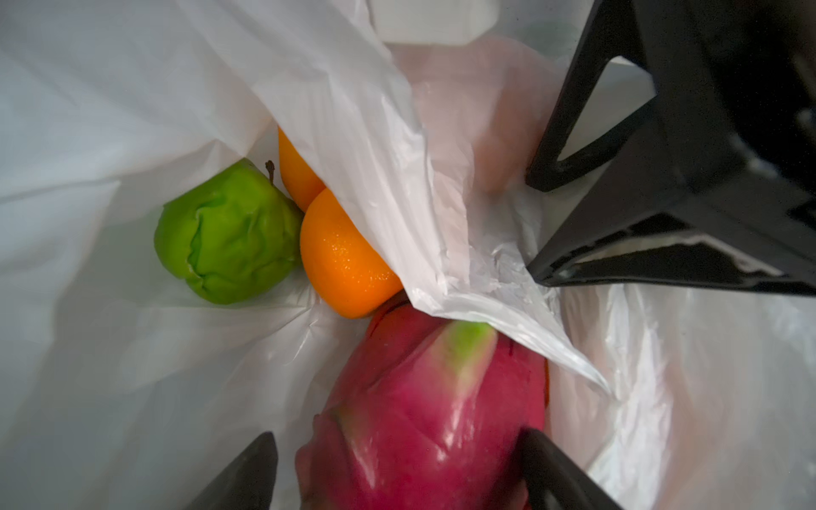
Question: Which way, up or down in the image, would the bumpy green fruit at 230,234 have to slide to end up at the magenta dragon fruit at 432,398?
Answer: down

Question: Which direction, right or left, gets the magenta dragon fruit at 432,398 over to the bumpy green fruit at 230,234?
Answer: left

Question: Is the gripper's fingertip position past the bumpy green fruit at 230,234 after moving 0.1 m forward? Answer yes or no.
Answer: yes

